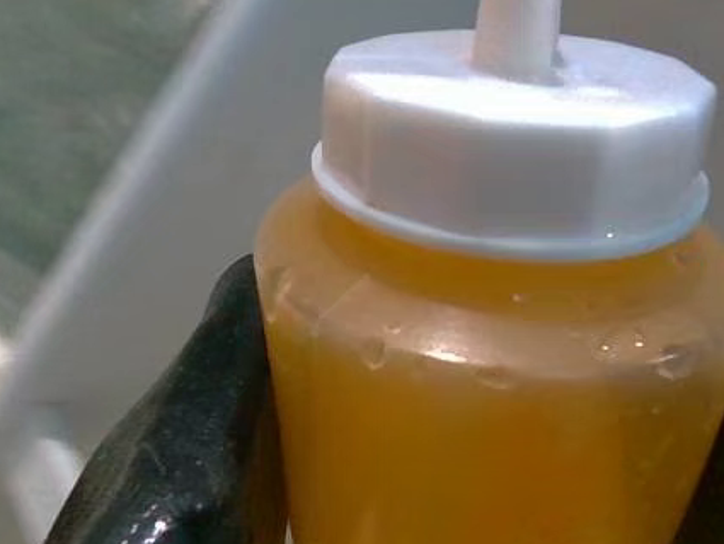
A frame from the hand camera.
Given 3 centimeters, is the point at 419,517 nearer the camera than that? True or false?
False.
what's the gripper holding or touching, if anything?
a bottle of orange-yellow liquid
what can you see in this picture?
there's a squeeze bottle of orange-yellow liquid with a white cap, shiny black gripper fingers, and a blurry grey and green background.
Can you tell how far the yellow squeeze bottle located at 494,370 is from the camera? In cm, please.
5.4 centimeters.
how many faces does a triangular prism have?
five faces
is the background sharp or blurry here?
the background is quite blurry, with only vague shapes and soft colours showing.
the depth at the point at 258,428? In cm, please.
6.4 centimeters.
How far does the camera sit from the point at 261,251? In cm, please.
7.0 centimeters.
